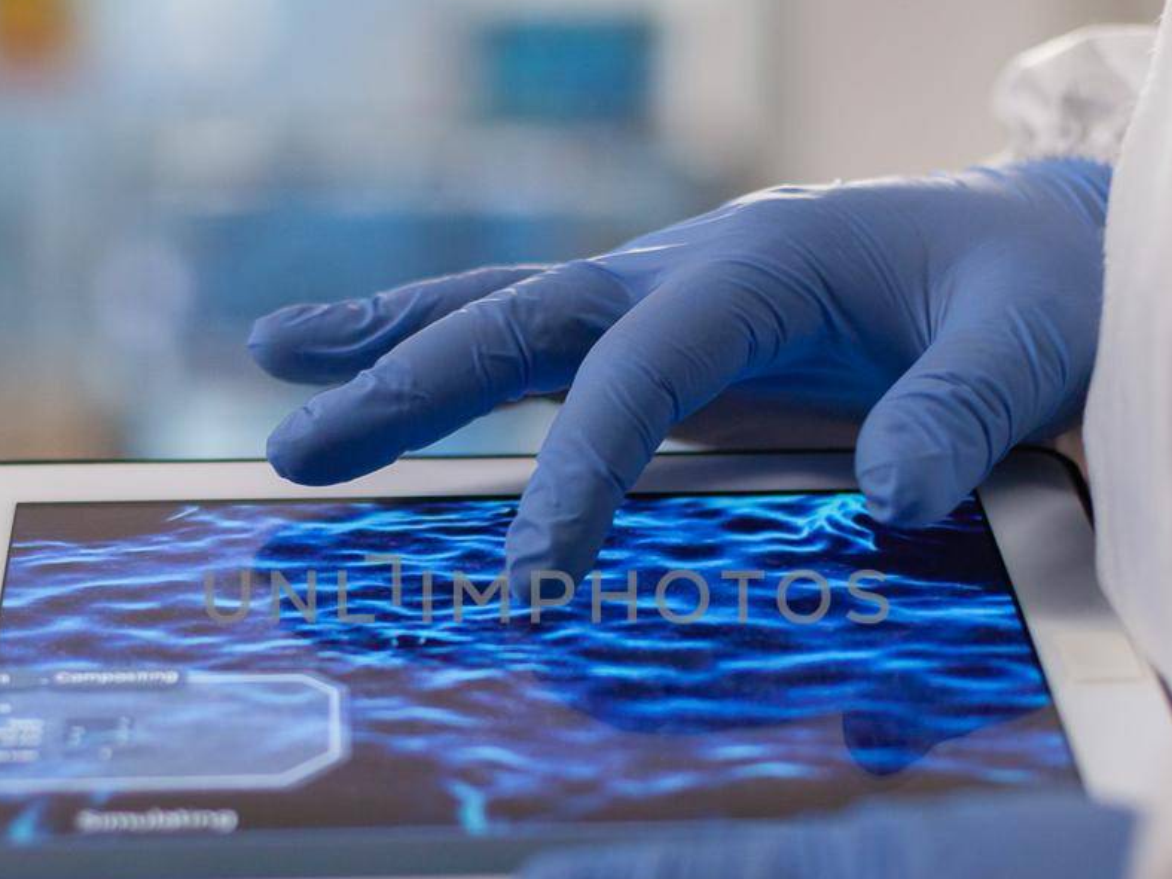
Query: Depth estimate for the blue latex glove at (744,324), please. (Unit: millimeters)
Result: 665 mm, roughly.
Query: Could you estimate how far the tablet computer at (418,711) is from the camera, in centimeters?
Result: Maybe 57.9 cm.
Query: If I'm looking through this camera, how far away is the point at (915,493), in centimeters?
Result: That's 60.9 cm.
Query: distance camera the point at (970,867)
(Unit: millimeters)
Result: Roughly 515 mm.
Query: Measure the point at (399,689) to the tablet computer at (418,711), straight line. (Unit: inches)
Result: I get 0.3 in.
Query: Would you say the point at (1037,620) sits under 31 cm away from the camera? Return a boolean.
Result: False
